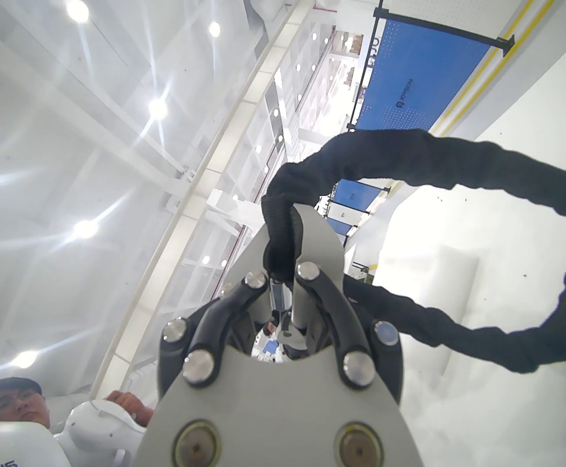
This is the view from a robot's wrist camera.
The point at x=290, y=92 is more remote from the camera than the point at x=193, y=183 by 1.09 meters.
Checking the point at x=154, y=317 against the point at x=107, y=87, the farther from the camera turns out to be the point at x=154, y=317.
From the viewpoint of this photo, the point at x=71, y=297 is 3.20 meters away.
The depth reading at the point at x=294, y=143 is 6.17 meters.
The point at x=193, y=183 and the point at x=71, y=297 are 2.81 meters apart.
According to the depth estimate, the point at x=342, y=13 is 4.60 meters from the camera.
